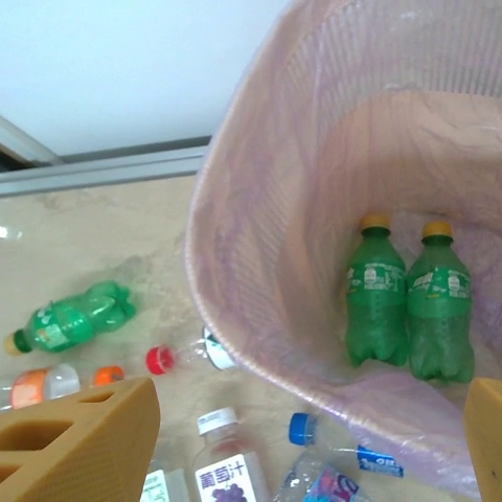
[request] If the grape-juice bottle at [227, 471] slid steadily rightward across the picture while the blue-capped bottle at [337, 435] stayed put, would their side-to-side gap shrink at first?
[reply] Yes.
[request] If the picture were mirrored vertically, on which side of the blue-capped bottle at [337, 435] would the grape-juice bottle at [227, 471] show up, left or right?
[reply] Left.
